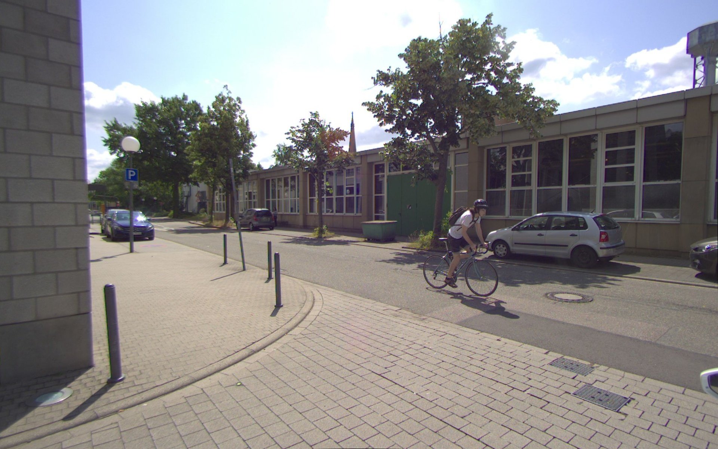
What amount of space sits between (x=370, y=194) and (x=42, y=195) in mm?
19997

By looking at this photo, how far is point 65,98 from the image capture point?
10.8ft

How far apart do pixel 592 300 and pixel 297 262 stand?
7.39 meters

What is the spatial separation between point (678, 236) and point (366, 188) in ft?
49.1

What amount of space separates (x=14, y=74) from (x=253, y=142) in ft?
99.0

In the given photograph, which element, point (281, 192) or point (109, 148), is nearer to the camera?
point (281, 192)

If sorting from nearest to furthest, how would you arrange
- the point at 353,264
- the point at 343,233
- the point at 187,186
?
the point at 353,264 → the point at 343,233 → the point at 187,186

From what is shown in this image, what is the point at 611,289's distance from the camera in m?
7.21

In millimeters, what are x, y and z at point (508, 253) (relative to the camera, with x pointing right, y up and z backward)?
(4870, -830, -12184)

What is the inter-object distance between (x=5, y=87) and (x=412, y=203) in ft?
59.8

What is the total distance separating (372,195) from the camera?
22.9m

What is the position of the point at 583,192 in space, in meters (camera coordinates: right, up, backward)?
(8.45, 1.28, -14.02)

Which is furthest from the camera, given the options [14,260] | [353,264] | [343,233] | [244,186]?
[244,186]

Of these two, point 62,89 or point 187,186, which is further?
point 187,186

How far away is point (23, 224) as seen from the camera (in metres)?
3.17

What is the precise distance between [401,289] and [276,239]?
37.4ft

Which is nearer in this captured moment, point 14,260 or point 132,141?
point 14,260

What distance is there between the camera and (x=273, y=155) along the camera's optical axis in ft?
210

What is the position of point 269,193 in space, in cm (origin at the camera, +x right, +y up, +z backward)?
(-847, 297, -3374)

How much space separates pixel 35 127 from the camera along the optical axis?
126 inches

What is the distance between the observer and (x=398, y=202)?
69.4 ft

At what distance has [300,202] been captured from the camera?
28.6m

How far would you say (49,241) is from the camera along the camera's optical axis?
10.7 feet
